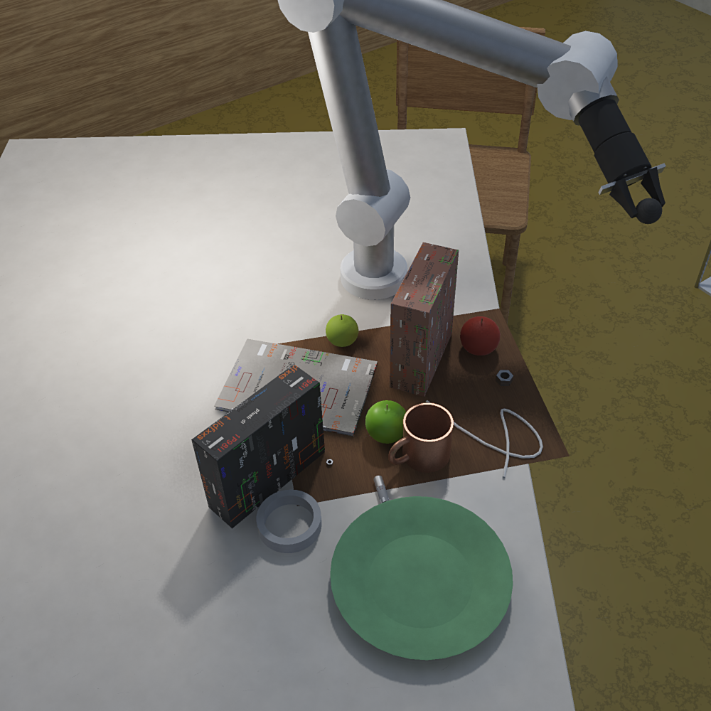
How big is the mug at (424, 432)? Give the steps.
Actual size ~ 10.9 cm
Edge pixels: (415, 469), (433, 403)
Size in the image = sqrt((433 - 415)**2 + (469 - 403)**2) = 68 px
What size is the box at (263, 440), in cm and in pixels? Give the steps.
Actual size ~ 22.6 cm
Edge pixels: (204, 490), (320, 394)
Size in the image = sqrt((320 - 204)**2 + (490 - 394)**2) = 151 px
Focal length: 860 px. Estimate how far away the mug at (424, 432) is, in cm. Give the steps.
Depth = focal length * actual size / size in the image = 860 * 10.9 / 68 = 137.9 cm
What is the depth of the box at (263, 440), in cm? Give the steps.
Depth = focal length * actual size / size in the image = 860 * 22.6 / 151 = 128.7 cm
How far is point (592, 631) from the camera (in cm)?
206.5
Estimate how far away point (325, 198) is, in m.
1.899
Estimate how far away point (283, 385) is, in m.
1.281
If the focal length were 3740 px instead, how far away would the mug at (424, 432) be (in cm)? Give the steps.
Depth = focal length * actual size / size in the image = 3740 * 10.9 / 68 = 599.5 cm
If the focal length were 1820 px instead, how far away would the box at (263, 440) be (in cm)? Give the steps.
Depth = focal length * actual size / size in the image = 1820 * 22.6 / 151 = 272.4 cm
